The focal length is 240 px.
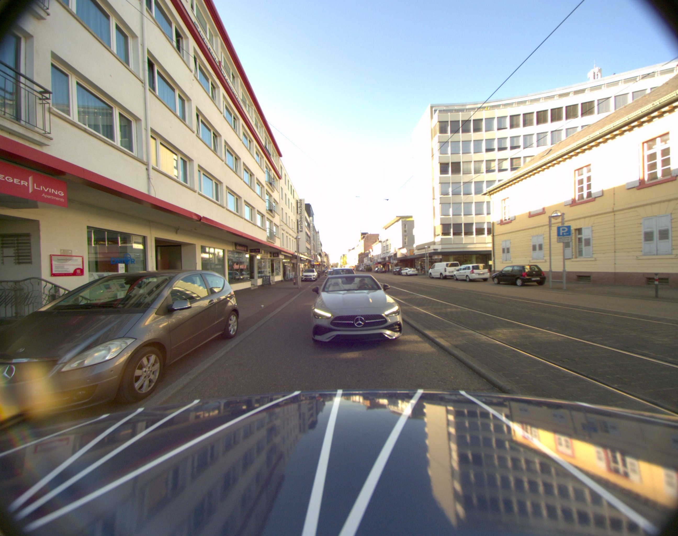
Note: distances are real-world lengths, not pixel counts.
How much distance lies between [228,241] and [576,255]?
2294 centimetres

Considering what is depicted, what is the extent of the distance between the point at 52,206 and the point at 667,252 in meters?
22.8

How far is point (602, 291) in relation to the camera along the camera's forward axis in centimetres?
1255

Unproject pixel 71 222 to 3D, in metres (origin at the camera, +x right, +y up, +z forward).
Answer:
(-6.67, 1.19, 5.91)

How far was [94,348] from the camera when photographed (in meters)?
2.63

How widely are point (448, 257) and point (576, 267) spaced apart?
1104 inches

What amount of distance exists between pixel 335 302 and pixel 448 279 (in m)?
25.9

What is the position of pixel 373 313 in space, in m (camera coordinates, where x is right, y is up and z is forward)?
(0.64, -0.80, 4.49)

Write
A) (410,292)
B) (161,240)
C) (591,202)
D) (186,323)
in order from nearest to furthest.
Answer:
(186,323)
(161,240)
(410,292)
(591,202)

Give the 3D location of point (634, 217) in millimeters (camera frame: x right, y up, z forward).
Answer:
(16141, 2900, 13078)

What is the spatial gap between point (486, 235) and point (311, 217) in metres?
45.8

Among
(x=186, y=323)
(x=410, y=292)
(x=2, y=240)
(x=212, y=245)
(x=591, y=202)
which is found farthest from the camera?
(x=591, y=202)

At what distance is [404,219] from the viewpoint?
62494 mm

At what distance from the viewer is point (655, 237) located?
12.2m

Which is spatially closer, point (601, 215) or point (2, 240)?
point (2, 240)

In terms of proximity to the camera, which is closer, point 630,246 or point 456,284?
point 630,246

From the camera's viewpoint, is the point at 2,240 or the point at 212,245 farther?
the point at 212,245

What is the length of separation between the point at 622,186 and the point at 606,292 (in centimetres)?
665

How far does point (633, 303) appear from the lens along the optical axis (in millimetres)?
9305

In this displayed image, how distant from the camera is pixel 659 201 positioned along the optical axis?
12014 mm

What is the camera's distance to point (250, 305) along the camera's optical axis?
11.3 m

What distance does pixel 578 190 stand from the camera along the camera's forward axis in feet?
53.3

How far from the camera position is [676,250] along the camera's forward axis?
11.5 metres
